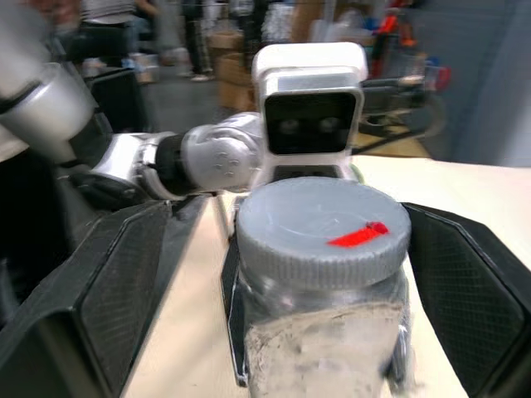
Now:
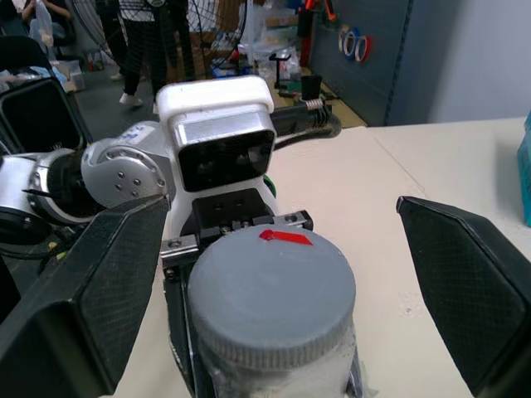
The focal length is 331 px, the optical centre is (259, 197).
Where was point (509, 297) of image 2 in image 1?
on the gripper
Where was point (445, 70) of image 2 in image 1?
[528, 113]
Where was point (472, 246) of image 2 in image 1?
on the gripper
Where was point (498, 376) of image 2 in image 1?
on the gripper
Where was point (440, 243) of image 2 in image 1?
on the gripper
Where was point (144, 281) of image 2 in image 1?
on the gripper
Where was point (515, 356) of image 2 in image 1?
on the gripper
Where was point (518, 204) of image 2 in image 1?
out of view
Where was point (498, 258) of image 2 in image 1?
on the gripper
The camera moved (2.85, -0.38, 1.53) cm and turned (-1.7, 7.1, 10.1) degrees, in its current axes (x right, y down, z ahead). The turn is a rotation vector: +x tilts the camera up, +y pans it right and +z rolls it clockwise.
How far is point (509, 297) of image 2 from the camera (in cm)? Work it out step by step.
Same point in image 1: it moves with the camera, so can't triangulate
Depth ≈ 5.8 cm
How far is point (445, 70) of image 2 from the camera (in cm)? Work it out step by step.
Same point in image 1: (528, 113)
Lens distortion: small
Without the rotation = (528, 113) rotated by (1.7, -7.1, -10.1) degrees = (450, 71)
Shift in x = 450 − 445 = 5 px, too small to triangulate
Depth ≈ 98.2 cm
